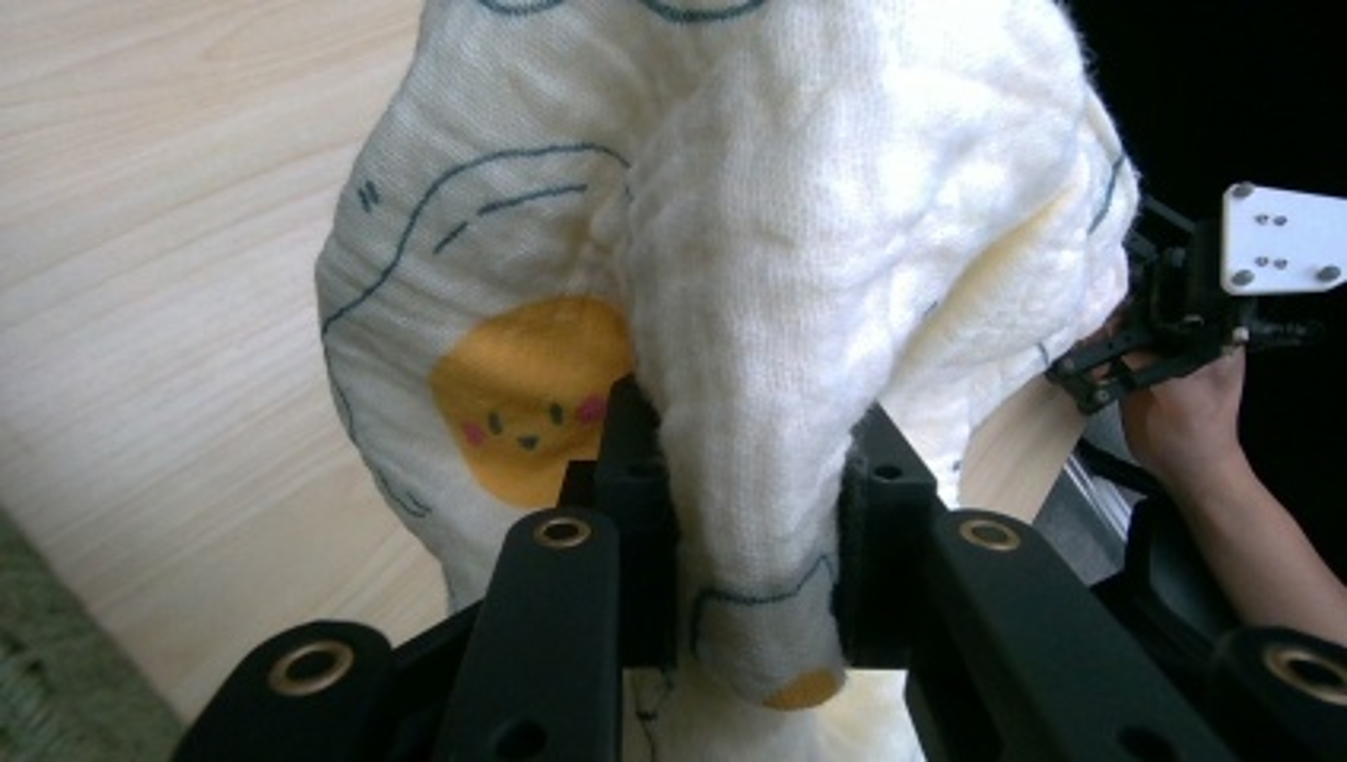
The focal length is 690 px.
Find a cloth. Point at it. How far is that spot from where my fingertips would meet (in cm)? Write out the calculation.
Where the fingertips would meet: at (736, 420), depth ≈ 11.2 cm
Cloth: at (773, 204), depth ≈ 7.0 cm
Forward = object depth − fingertip depth = 7.0 − 11.2 = -4.2 cm
Right of the fingertips ≈ 0.0 cm
Down from the fingertips ≈ -2.5 cm
Distance = √(forward² + right² + down²) = √((-4.2)² + 0.0² + (-2.5)²) = 4.9 cm
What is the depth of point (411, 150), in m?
0.092
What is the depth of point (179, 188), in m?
0.248
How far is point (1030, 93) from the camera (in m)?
0.082
